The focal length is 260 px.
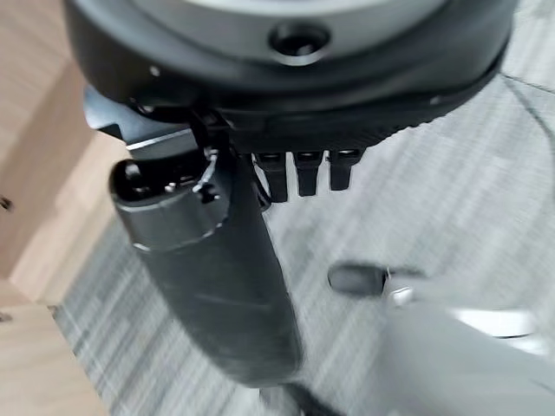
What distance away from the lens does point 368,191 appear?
1.900 feet

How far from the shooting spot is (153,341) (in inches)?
24.73

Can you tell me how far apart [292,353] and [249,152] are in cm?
8.1

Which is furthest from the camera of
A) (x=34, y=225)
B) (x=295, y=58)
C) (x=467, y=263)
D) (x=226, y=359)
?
(x=34, y=225)

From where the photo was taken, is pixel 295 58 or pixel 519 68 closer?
pixel 295 58

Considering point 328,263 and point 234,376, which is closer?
point 234,376

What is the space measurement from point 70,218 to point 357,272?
67.7 centimetres

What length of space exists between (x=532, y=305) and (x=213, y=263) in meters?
0.660

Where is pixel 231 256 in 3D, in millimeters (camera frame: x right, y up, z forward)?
(-13, -12, 74)

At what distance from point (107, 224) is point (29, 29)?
1.493 feet

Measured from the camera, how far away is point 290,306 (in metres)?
0.101

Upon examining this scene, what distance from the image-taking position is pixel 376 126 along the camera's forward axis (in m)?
0.063

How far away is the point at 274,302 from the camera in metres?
0.090

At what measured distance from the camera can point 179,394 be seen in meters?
0.596

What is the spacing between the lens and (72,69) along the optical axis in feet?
2.233

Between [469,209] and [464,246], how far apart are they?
0.077 metres

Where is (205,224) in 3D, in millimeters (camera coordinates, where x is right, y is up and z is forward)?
(-18, -2, 66)

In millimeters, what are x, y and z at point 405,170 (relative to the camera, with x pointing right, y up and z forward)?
(282, 100, 571)

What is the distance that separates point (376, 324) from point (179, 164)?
1.841 feet

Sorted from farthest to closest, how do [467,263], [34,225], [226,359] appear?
[34,225] → [467,263] → [226,359]

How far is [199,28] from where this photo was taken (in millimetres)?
42

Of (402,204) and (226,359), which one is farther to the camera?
(402,204)

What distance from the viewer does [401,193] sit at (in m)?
0.563
